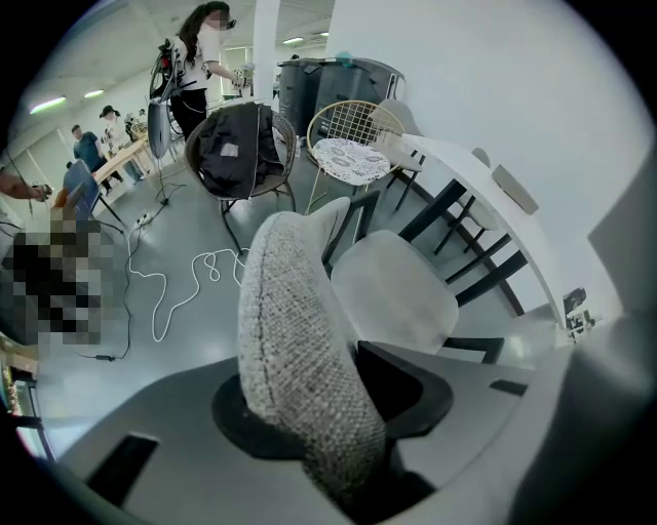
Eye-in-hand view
| estimated 3D distance, the point at <280, 148> to the point at <228, 344> | 219.4 centimetres |
| true distance the point at <208, 186> to the point at <333, 129> | 107.6 centimetres |
| measured depth of the point at <285, 197> | 119.4 centimetres |
| sensor-to-point at <280, 148> distance | 169.4 centimetres |
| spatial distance the point at <219, 194> to the point at <193, 202> | 88.1 centimetres |
